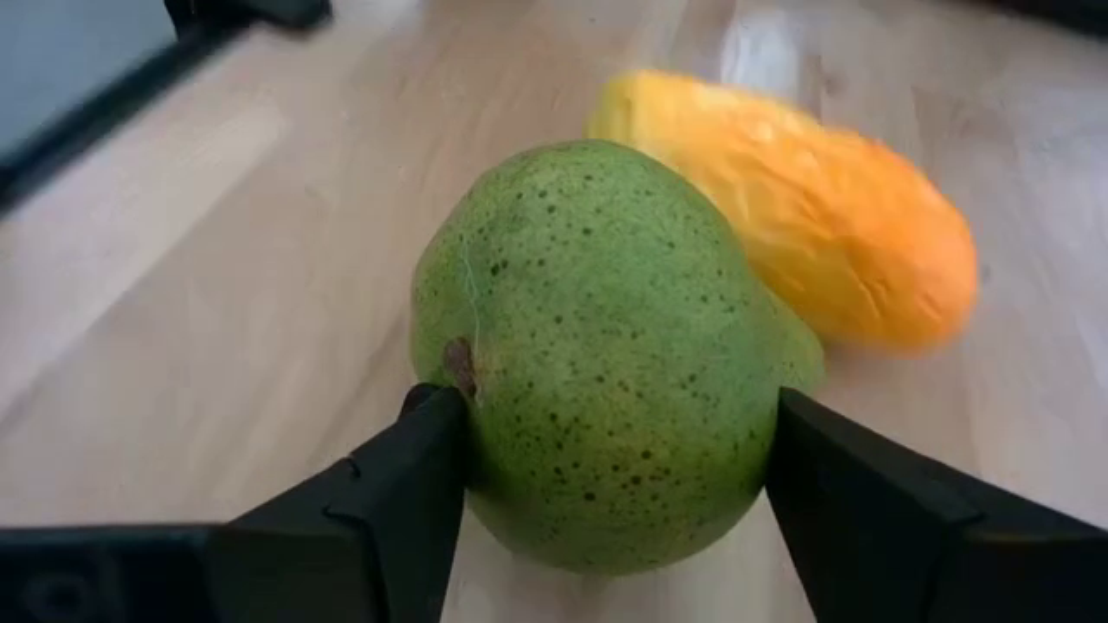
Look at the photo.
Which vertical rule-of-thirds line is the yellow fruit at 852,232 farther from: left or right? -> left
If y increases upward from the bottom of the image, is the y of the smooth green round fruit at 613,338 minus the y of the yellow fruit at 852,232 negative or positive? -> negative
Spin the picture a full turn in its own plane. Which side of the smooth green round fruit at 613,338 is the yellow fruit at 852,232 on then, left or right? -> right
